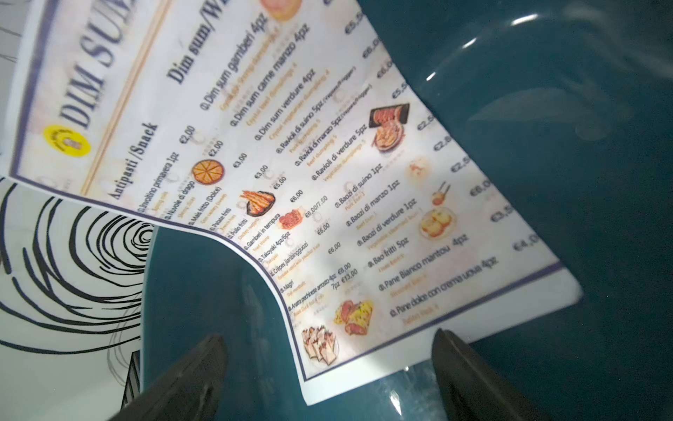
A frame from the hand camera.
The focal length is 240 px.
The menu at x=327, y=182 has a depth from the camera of 5 inches.
